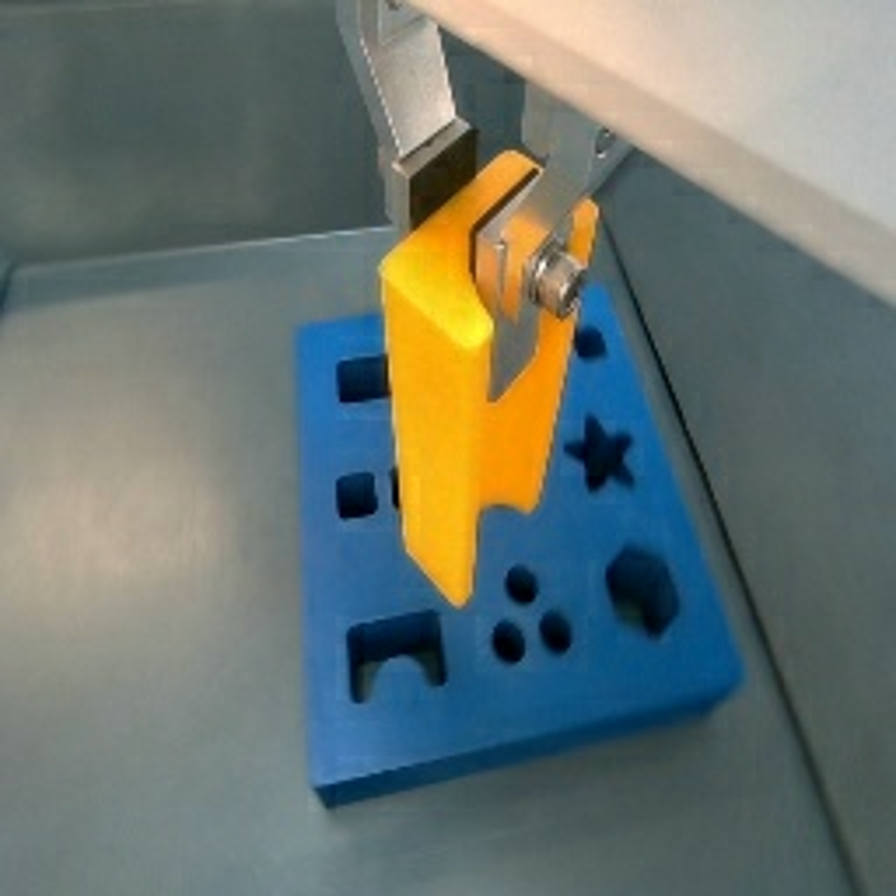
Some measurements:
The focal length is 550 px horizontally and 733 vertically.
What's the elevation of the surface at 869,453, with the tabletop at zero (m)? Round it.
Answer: 0.09
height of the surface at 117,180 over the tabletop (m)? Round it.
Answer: 0.05
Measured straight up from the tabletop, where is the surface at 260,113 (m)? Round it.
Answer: 0.08
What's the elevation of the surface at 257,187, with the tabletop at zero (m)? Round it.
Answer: 0.04
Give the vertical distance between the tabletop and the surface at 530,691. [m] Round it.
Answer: 0.05
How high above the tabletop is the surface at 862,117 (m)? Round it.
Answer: 0.30
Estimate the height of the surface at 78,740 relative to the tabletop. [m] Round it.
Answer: 0.00
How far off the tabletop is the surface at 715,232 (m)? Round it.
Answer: 0.07
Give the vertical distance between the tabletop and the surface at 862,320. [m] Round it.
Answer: 0.12
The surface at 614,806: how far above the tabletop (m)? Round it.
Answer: 0.00
